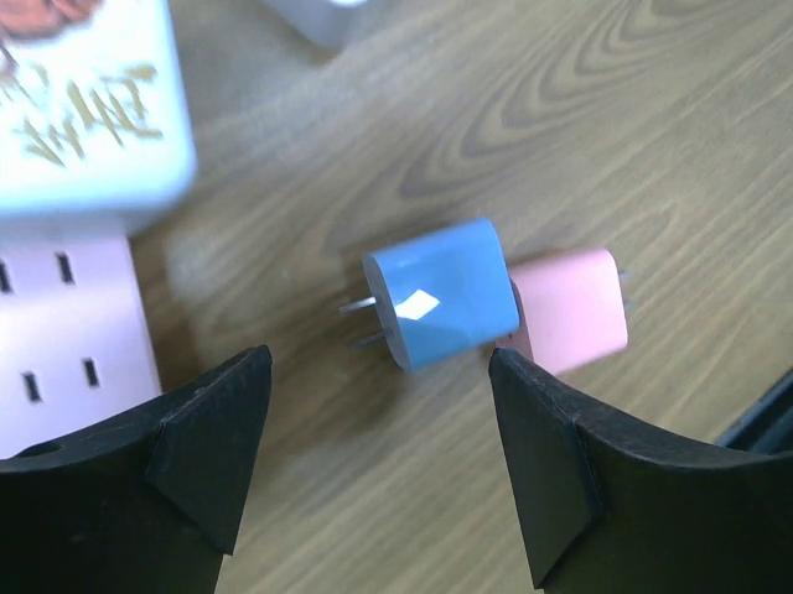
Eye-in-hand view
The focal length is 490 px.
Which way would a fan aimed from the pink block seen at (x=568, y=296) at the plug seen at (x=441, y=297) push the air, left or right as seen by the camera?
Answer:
Left.
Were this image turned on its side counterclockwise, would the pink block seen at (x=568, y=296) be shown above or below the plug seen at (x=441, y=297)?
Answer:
Above.
